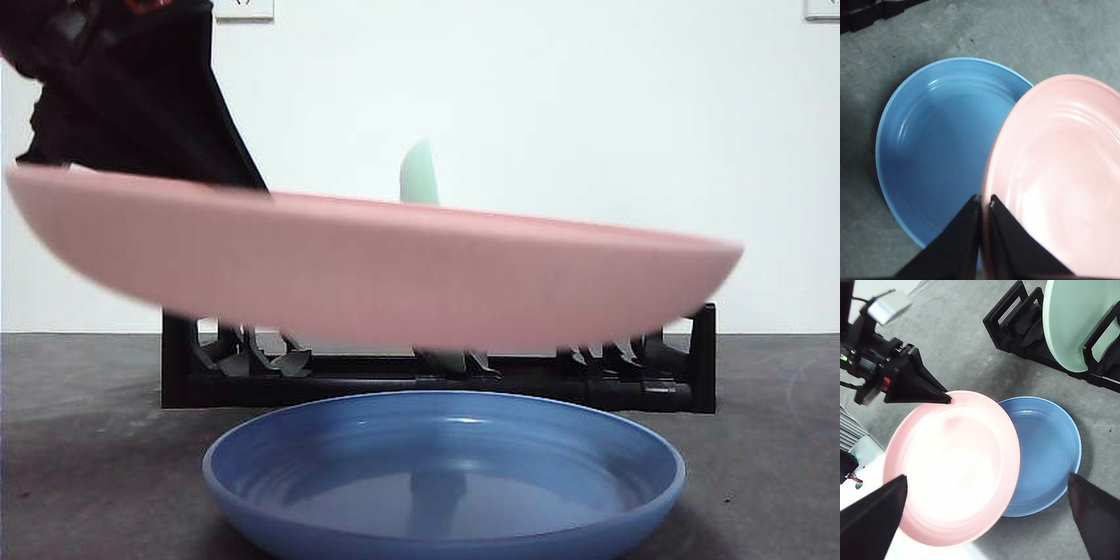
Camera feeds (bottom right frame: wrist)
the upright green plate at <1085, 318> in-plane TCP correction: right: 15.3 cm and up: 7.0 cm
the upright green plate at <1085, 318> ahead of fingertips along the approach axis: 34.0 cm
